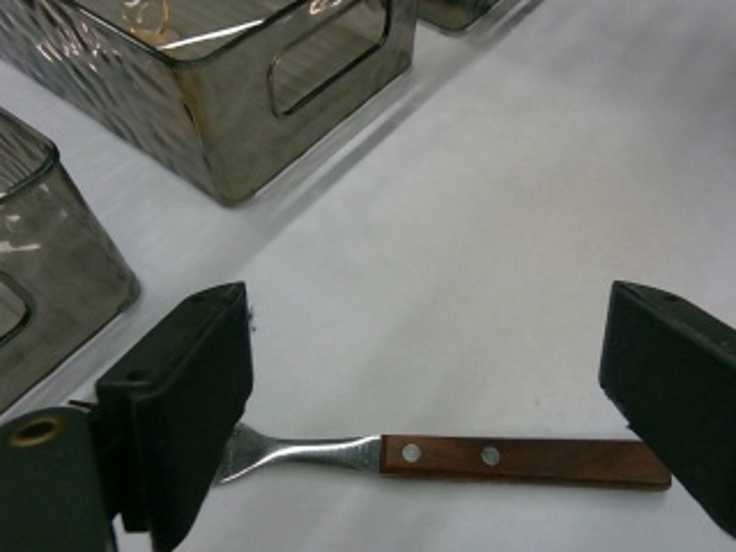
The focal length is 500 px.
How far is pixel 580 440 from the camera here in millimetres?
167

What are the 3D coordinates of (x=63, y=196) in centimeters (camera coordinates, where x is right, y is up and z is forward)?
(-9.2, 2.4, 15.3)

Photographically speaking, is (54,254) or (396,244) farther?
(396,244)

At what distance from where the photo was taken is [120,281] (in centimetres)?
19.4

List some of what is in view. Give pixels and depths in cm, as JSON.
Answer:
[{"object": "wooden-handled steel fork", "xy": [442, 456], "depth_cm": 16.5}]

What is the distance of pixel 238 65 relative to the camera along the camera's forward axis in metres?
0.184

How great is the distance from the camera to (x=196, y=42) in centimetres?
30.2

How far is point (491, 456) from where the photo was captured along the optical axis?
0.539 ft

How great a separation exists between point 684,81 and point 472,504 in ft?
0.919

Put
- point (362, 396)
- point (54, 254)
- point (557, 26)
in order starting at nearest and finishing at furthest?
point (54, 254), point (362, 396), point (557, 26)

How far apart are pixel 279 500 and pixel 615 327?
12.4cm

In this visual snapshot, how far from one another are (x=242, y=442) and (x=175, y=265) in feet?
0.286

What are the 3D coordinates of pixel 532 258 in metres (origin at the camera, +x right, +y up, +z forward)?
(0.074, 0.008, 0.220)

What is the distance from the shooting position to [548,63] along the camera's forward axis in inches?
11.81

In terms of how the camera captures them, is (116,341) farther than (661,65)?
No

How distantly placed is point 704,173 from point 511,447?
0.188m

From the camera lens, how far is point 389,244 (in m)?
0.224

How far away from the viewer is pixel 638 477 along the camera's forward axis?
0.161m
